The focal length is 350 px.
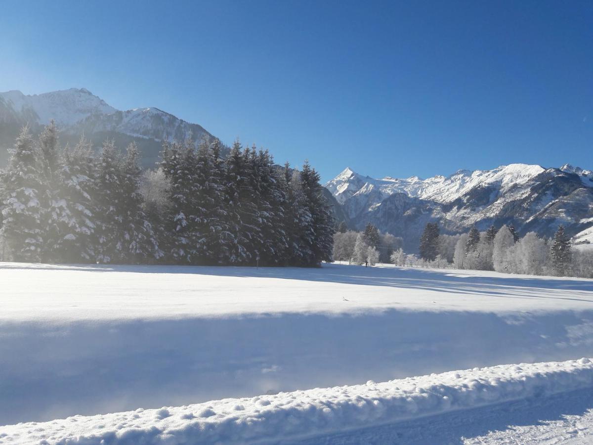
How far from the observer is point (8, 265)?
60.7ft

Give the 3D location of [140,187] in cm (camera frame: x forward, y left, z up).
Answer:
(3016, 1362, 309)

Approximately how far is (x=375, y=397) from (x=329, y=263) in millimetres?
50851

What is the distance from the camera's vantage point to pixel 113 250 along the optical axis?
26391mm

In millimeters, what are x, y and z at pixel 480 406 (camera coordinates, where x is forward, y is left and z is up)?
(4508, -2404, -2404)

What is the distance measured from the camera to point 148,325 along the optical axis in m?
5.71

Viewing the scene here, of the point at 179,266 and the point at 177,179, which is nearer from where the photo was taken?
the point at 179,266

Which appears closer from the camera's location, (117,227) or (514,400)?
(514,400)

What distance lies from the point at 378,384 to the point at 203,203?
27.1 meters

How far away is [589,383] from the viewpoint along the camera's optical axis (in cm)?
559

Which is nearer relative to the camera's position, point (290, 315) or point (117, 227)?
point (290, 315)

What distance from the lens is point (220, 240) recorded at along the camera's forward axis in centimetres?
2961

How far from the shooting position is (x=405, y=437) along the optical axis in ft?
11.9

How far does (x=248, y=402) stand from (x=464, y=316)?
20.1 ft

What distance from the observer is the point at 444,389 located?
473 centimetres

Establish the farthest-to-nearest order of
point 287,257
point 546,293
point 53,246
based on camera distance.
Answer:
point 287,257 → point 53,246 → point 546,293

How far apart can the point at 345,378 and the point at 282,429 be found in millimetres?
2568

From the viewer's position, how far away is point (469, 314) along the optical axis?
27.5 ft

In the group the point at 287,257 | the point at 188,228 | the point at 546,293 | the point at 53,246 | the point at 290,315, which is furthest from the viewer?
the point at 287,257

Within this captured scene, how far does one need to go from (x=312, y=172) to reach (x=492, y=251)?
51.8 m

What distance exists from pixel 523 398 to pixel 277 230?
29.3 m

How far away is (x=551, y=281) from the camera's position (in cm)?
2867

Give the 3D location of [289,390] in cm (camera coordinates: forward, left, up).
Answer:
(536, 10, -261)
